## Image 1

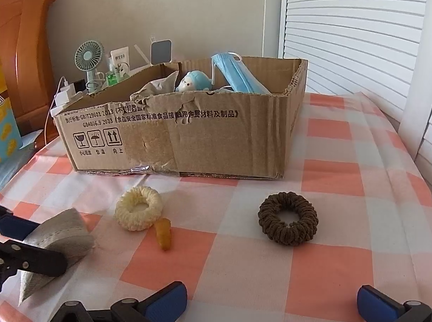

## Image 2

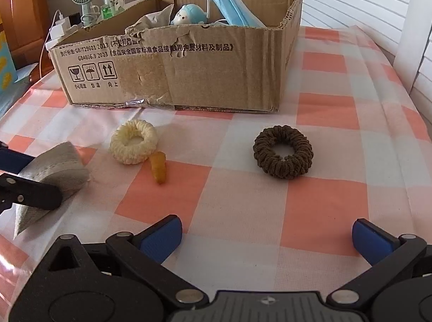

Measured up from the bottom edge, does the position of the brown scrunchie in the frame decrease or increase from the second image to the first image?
Decrease.
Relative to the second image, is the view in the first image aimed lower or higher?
Higher.
